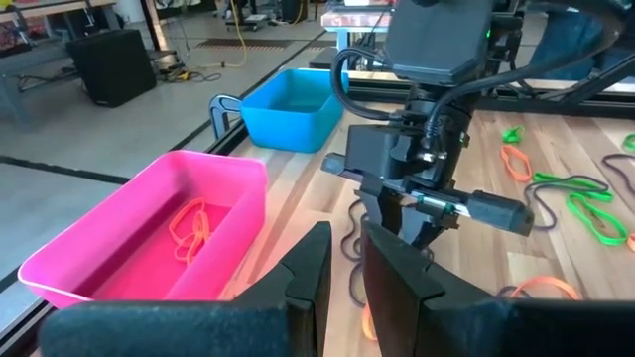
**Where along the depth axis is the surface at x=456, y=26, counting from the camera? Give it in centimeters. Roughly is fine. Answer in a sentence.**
The range from the camera to the surface at x=456, y=26 is 18 centimeters.

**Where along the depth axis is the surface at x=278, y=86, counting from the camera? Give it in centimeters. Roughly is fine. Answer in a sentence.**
The range from the camera to the surface at x=278, y=86 is 58 centimeters.

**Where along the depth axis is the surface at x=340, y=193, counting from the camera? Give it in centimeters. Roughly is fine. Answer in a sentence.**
The range from the camera to the surface at x=340, y=193 is 39 centimeters.

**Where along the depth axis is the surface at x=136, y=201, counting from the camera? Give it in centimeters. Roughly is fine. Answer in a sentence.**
The range from the camera to the surface at x=136, y=201 is 33 centimeters.

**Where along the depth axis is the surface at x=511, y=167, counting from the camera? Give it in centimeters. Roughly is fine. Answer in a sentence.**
The range from the camera to the surface at x=511, y=167 is 42 centimeters.

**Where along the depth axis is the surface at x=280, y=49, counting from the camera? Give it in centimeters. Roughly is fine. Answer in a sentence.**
The range from the camera to the surface at x=280, y=49 is 438 centimeters.

